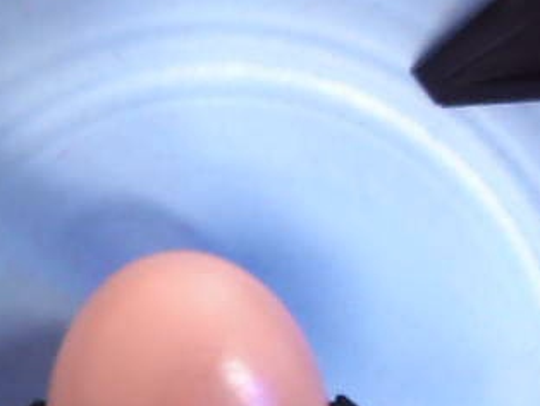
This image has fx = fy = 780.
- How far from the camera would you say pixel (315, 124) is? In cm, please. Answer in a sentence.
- The distance from the camera to pixel (315, 124) is 15.9cm.
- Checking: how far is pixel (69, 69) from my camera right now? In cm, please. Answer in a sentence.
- Pixel (69, 69) lies at roughly 13.8cm from the camera.
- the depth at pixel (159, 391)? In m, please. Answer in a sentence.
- From the viewpoint of this photo, pixel (159, 391) is 0.097m away.
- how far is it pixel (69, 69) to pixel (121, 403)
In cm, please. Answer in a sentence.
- The segment joining pixel (69, 69) and pixel (121, 403) has a length of 6.7cm.
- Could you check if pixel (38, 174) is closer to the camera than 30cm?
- yes
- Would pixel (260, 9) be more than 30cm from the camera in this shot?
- no
